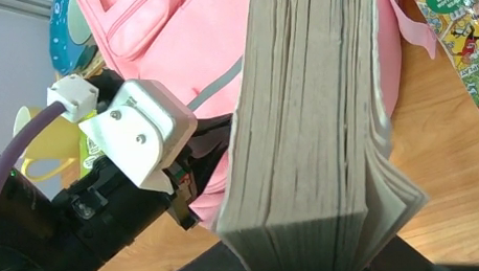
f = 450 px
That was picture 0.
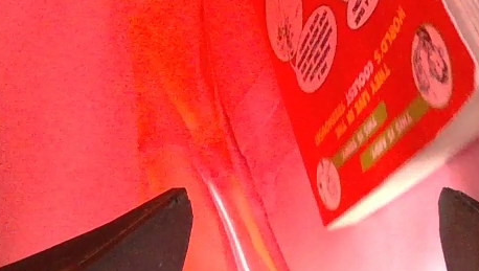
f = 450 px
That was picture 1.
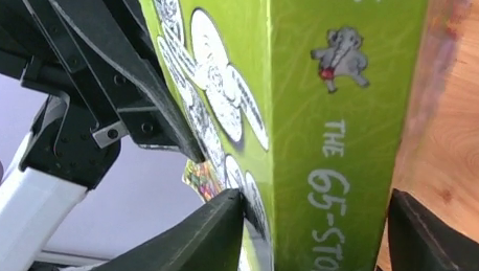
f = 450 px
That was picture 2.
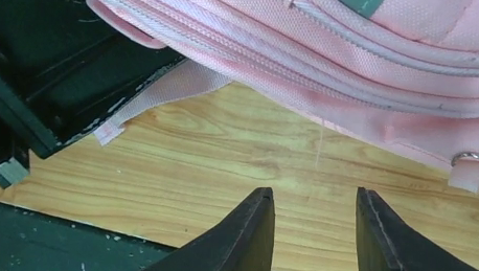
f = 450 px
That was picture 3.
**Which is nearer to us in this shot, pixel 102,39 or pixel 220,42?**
pixel 220,42

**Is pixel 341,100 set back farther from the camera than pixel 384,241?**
Yes.

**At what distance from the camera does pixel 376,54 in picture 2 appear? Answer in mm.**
76

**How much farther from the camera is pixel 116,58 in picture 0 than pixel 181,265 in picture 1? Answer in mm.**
376

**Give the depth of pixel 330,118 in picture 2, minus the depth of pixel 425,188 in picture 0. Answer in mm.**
-239

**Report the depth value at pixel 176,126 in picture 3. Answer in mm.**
252

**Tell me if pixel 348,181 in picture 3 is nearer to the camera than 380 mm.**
Yes.

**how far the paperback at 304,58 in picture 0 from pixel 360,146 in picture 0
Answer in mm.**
19

